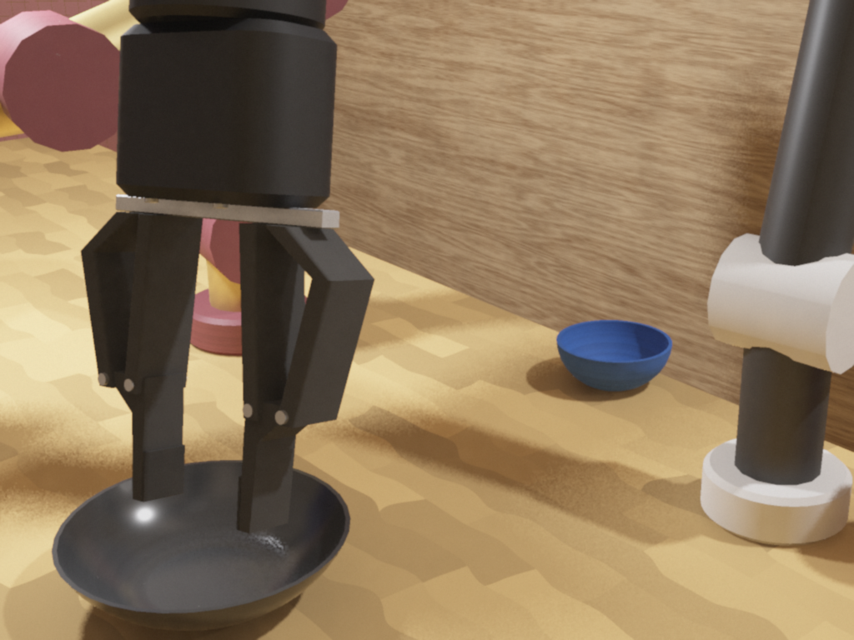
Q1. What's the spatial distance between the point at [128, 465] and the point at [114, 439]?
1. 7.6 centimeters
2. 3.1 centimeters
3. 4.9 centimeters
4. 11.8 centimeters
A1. 3. 4.9 centimeters

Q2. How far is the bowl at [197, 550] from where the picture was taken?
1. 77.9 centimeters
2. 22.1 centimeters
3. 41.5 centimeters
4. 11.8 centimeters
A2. 1. 77.9 centimeters

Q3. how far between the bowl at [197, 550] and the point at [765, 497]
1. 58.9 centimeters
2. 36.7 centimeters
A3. 2. 36.7 centimeters

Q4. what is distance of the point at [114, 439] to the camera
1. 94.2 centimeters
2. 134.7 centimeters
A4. 1. 94.2 centimeters

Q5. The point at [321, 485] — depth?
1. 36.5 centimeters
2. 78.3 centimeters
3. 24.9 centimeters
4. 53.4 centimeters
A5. 2. 78.3 centimeters

